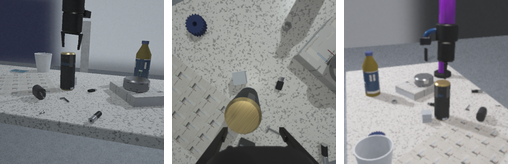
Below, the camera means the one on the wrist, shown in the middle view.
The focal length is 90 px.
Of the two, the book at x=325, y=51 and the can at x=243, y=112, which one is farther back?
The book is further.
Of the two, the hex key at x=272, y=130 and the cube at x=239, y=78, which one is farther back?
The hex key is further.
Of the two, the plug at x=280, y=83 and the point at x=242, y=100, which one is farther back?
The plug at x=280, y=83 is further.
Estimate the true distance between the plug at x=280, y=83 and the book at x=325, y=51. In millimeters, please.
Straight line: 124 millimeters.
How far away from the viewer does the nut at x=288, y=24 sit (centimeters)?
Depth: 24.1 centimeters.
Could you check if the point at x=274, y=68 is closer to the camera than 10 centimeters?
No
